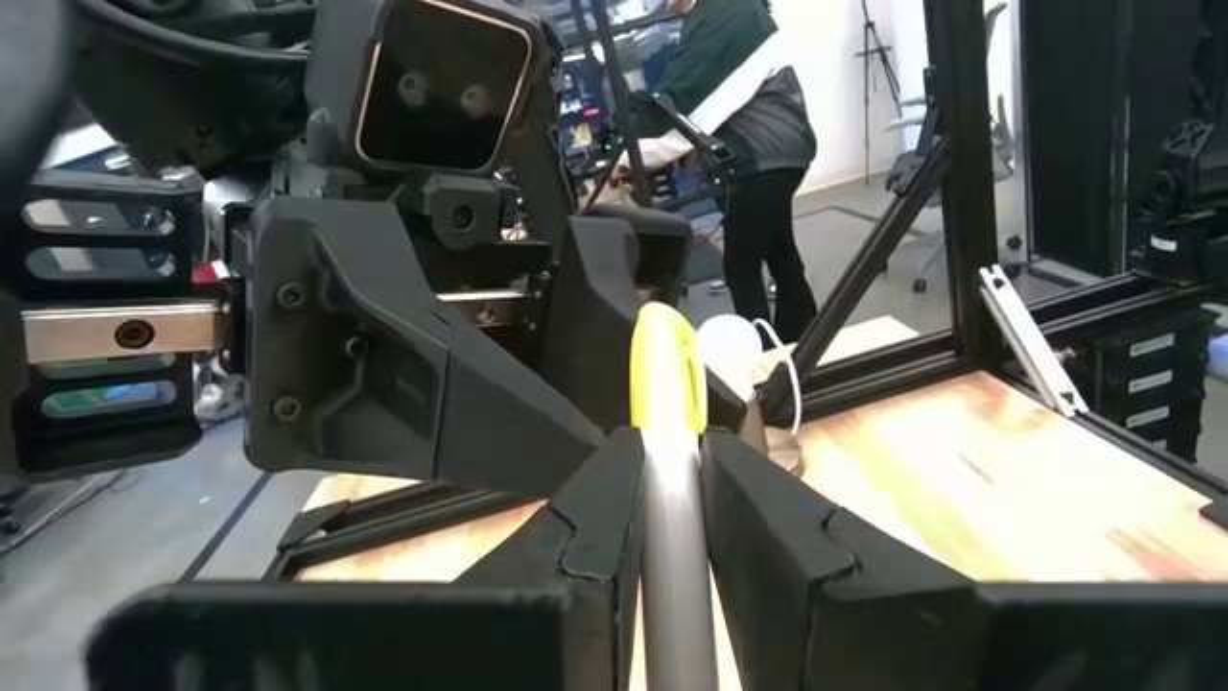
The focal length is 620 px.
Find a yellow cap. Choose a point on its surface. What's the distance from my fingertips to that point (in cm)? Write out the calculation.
Where the fingertips would meet: pixel (675, 460), depth ≈ 11.0 cm
Yellow cap: pixel (666, 365), depth ≈ 11.7 cm
Forward = object depth - fingertip depth = 11.7 - 11.0 = 0.7 cm
Right of the fingertips ≈ -0.1 cm
Down from the fingertips ≈ -1.6 cm
Distance = sqrt(forward^2 + right^2 + down^2) = sqrt(0.7^2 + (-0.1)^2 + (-1.6)^2) = 1.7 cm
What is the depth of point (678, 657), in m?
0.09
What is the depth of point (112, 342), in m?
0.12
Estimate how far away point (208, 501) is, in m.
2.83
